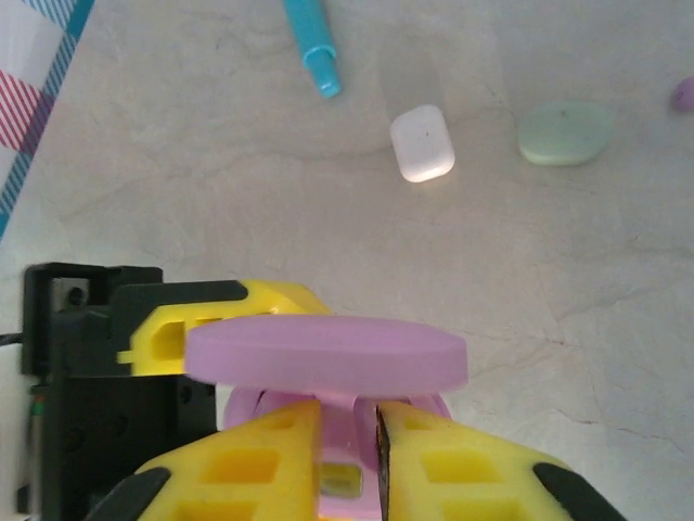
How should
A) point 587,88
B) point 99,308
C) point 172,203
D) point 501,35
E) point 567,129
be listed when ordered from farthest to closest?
1. point 172,203
2. point 501,35
3. point 587,88
4. point 567,129
5. point 99,308

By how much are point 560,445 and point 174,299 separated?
0.937ft

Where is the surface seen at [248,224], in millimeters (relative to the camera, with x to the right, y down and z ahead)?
(-88, -36, 405)

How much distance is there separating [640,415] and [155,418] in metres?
0.294

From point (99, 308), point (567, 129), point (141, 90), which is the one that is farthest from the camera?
point (141, 90)

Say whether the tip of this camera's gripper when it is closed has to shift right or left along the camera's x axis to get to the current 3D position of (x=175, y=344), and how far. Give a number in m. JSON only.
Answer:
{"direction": "left", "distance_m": 0.049}

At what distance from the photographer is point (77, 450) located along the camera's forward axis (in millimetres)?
122

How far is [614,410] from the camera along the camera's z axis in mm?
282

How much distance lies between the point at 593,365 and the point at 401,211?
17.9 centimetres

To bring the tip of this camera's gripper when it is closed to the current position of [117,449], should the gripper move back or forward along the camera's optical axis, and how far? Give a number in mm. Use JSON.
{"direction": "forward", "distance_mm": 42}

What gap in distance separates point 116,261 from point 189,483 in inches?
18.03

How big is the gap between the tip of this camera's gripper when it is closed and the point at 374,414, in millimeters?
14

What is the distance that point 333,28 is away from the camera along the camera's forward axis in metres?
0.403

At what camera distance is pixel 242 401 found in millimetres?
111

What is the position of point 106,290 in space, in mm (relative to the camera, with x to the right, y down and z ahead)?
(-83, 10, 149)

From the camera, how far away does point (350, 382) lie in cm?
7.1

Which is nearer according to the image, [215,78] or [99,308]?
[99,308]

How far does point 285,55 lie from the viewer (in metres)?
0.418

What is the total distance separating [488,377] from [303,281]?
0.557 feet

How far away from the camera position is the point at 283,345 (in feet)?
0.245

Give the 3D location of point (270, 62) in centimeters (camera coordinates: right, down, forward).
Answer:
(-7.1, -19.9, 42.3)

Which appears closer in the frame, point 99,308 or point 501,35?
point 99,308

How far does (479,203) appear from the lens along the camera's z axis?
13.08 inches

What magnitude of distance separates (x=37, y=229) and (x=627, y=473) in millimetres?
629

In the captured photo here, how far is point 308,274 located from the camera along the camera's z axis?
37.6 centimetres

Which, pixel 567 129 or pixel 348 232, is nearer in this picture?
pixel 567 129

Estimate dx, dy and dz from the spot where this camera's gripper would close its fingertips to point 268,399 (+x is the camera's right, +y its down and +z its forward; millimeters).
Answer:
(-20, 0, 16)
